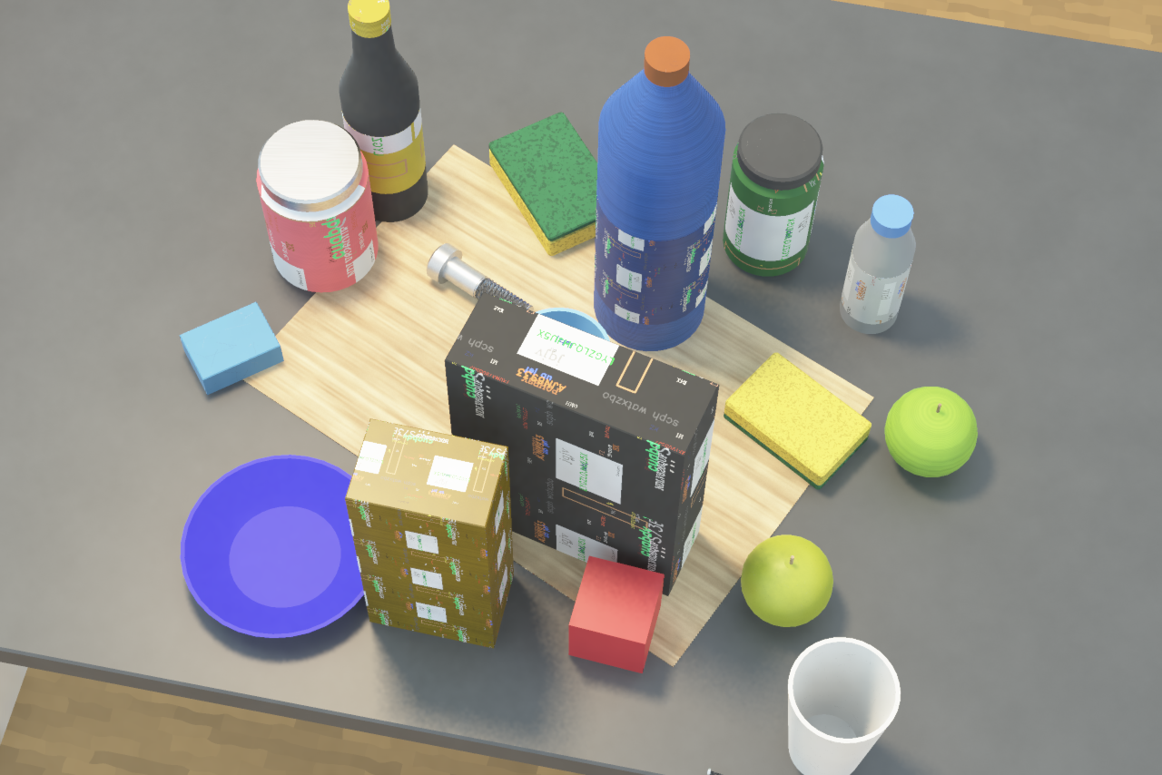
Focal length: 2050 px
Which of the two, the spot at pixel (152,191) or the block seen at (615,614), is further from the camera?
spot at pixel (152,191)

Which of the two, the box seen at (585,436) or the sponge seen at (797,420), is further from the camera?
sponge

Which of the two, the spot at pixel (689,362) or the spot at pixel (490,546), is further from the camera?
spot at pixel (689,362)

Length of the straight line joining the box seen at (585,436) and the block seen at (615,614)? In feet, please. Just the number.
0.5

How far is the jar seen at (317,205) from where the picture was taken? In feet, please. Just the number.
5.0

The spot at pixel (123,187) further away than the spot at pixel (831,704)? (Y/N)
Y

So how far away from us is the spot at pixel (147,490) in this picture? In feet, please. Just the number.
5.0

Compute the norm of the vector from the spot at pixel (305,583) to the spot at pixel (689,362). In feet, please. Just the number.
1.1

